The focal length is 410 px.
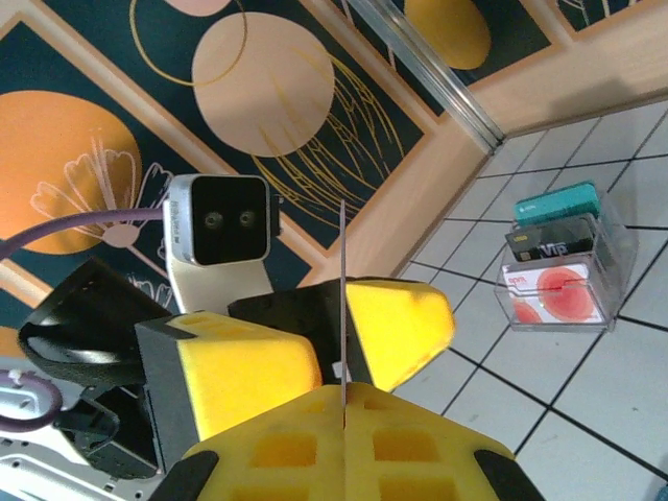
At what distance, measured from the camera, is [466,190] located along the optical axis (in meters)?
0.763

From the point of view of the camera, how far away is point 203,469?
0.059 meters

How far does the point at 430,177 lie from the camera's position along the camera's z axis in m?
0.838

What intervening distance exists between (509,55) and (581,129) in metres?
0.172

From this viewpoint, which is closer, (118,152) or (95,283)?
(95,283)

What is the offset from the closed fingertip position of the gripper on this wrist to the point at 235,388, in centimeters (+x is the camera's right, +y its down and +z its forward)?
(-2.9, 0.2, 1.9)

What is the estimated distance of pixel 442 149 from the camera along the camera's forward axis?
0.839 metres

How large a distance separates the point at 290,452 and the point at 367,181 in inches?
29.90

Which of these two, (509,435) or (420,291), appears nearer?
(420,291)

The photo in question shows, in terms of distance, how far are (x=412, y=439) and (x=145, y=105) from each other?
2.477ft

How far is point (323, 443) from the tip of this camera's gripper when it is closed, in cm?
2.8

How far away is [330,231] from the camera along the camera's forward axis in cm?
79.5

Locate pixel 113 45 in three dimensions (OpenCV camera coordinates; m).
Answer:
(-0.360, -0.342, 0.666)

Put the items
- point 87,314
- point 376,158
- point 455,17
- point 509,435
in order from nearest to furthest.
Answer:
point 87,314, point 509,435, point 455,17, point 376,158

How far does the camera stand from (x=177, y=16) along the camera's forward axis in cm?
68.7

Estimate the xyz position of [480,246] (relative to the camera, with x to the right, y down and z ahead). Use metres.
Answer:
(0.214, -0.012, 0.599)

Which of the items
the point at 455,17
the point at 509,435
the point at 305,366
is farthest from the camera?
the point at 455,17

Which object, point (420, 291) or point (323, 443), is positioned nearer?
point (323, 443)

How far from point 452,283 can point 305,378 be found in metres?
0.515

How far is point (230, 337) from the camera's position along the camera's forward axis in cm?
11.9

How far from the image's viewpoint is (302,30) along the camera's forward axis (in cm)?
74.4

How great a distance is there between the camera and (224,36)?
27.98 inches

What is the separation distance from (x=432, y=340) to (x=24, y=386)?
0.307 metres

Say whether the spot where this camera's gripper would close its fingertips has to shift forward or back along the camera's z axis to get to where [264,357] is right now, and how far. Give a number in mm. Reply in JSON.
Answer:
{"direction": "forward", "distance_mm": 20}

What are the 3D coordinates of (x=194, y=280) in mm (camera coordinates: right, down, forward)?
(-66, 12, 196)

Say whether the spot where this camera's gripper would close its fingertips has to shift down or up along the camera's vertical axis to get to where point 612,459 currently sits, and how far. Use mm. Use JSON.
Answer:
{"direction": "down", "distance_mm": 110}

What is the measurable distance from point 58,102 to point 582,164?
0.786m
